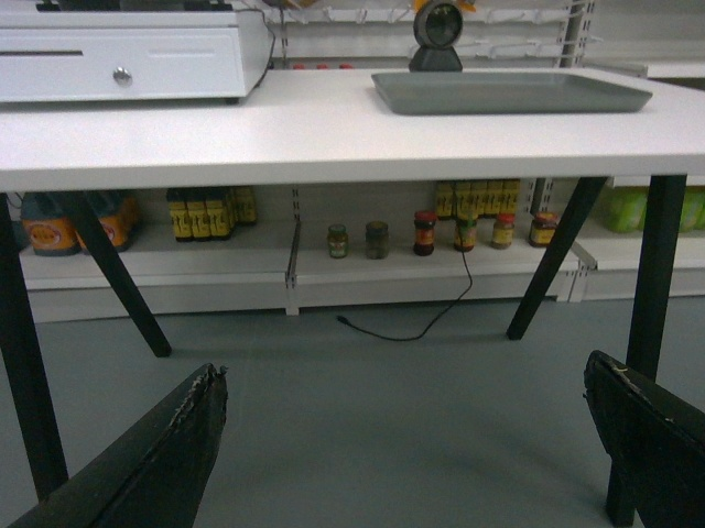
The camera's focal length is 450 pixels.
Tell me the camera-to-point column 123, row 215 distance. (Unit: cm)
146.0
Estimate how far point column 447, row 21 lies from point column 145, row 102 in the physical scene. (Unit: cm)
56.7
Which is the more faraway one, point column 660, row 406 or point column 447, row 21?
point column 447, row 21
